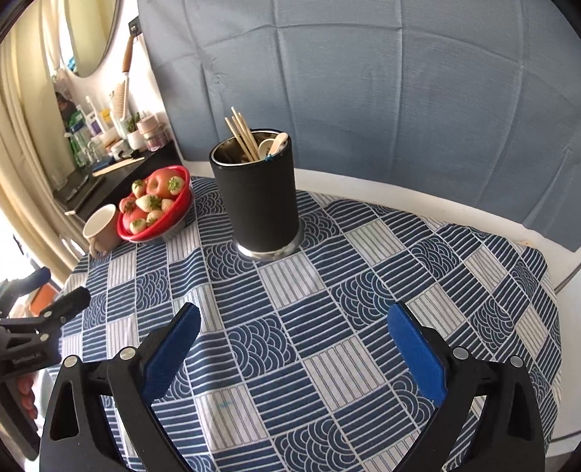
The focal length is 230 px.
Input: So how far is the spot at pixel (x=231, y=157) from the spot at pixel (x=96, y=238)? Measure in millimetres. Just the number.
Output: 326
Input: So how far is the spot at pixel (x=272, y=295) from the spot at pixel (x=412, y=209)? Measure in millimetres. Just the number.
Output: 305
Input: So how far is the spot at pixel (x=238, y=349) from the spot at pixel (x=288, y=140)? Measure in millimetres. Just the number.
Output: 270
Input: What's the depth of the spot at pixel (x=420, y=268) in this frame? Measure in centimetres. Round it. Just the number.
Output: 31
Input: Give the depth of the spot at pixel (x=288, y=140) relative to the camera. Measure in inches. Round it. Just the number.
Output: 11
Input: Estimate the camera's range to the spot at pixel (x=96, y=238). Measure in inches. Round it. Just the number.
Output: 14
